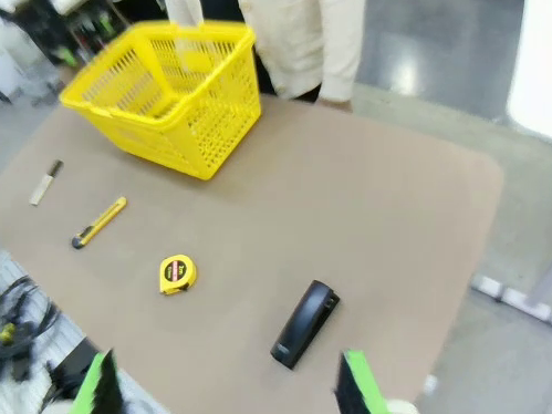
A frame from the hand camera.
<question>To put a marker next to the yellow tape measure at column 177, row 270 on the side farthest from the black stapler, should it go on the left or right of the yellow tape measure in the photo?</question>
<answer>left</answer>
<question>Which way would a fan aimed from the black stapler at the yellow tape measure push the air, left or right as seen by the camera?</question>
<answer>left</answer>
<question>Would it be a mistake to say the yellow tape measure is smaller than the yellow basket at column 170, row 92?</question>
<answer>no</answer>
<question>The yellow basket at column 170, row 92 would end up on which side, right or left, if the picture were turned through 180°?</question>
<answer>right</answer>
